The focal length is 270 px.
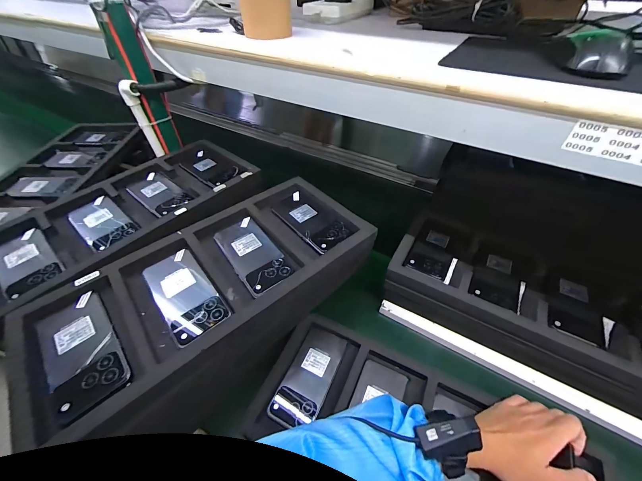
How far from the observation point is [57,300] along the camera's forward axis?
15.70 inches

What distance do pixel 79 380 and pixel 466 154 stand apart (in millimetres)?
710

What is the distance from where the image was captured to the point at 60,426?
11.40 inches

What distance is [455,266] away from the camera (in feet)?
1.69

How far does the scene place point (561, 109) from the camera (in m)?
0.26

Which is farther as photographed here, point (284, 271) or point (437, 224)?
point (437, 224)

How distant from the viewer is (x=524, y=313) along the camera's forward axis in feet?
1.46

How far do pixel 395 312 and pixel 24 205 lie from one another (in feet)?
3.25

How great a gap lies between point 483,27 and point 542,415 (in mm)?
591

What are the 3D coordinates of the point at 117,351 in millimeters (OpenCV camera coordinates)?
(-260, 142, 350)

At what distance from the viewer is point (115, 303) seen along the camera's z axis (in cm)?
39.2

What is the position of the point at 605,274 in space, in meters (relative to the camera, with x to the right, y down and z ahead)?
(0.571, 0.069, 0.548)

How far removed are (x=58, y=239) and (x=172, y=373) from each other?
39.7 centimetres

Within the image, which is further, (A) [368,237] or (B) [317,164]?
(B) [317,164]

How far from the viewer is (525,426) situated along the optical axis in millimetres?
357

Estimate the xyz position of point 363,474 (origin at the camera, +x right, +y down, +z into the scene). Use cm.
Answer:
(4.7, 25.8, 30.2)

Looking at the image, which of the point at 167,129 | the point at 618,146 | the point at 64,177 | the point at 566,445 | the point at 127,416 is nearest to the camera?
the point at 618,146

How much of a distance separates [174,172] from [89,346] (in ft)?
1.36

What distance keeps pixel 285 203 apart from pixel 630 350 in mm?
569

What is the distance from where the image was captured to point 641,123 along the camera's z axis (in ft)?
0.80

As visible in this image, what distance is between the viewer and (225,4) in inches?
25.41

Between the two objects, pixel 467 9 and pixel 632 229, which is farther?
pixel 632 229

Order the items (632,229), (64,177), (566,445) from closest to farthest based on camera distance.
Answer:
(566,445)
(632,229)
(64,177)
